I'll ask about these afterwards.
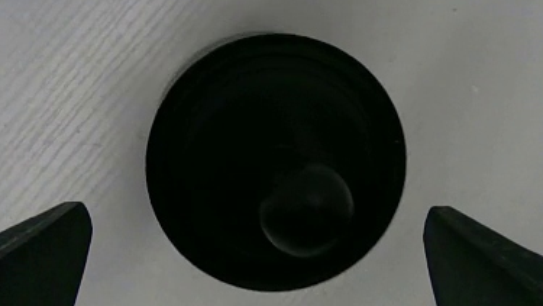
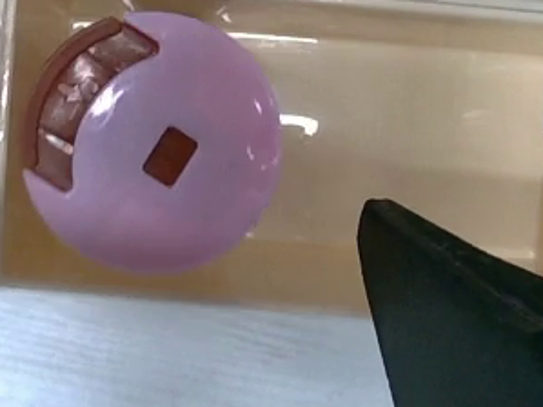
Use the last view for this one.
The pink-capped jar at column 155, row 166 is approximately 4cm in width.
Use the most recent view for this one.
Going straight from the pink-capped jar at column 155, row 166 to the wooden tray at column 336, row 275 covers 10cm.
